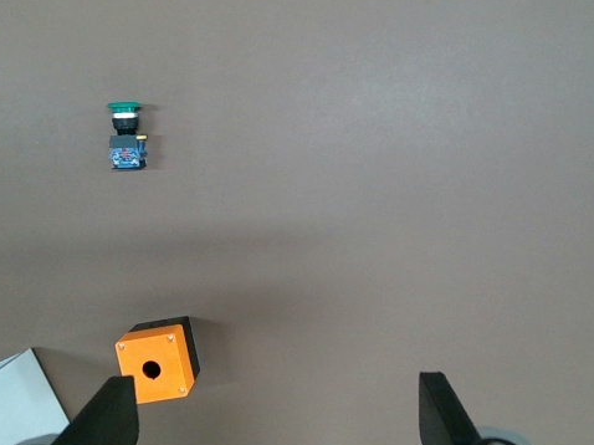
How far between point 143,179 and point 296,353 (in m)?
0.294

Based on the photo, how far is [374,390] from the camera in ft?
2.069

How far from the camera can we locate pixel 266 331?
24.61 inches

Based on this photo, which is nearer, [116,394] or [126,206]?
[116,394]

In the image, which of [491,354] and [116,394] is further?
[491,354]

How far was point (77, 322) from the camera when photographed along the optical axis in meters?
0.633

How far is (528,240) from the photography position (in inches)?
23.31

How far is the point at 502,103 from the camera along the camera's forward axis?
568mm

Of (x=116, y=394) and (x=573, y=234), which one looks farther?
(x=573, y=234)

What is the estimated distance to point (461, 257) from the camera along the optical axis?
1.966ft

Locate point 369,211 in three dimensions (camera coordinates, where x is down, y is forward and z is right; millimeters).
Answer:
(-13, 596, 90)

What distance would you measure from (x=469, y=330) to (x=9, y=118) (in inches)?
25.02

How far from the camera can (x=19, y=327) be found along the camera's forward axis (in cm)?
63.7

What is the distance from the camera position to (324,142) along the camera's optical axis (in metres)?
0.585

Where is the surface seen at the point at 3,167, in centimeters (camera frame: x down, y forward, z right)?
(-7.0, 60.6, -36.8)

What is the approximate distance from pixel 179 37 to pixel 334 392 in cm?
48.7

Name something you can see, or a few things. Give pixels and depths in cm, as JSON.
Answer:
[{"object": "orange box", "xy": [157, 361], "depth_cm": 56.6}]

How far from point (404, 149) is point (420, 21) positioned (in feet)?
0.500
